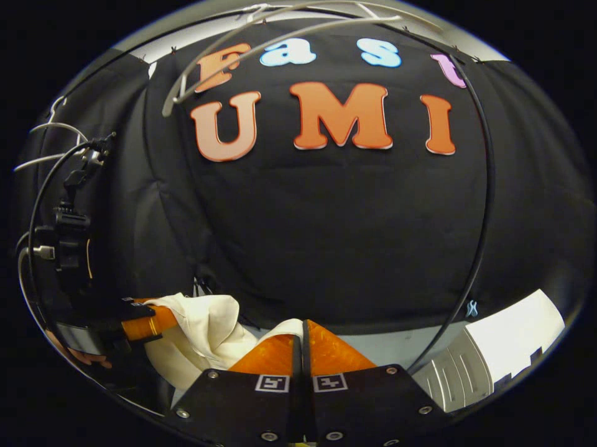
- Checking: how far is the surface at (148,286) from my camera right now? A rough figure will do.
- 764 mm
- Please tell me the depth of the surface at (339,278) as seen from the camera. A rough figure will do.
- 907 mm
- In this picture, how far from the camera is the surface at (404,317)? A rough figure will do.
- 977 mm
- Is the surface at (464,257) more remote from the camera than the surface at (327,94)?
- yes
- the depth at the surface at (180,269)? A rough figure will do.
- 855 mm
- Range to the surface at (191,205)? A rough figure will do.
- 826 mm
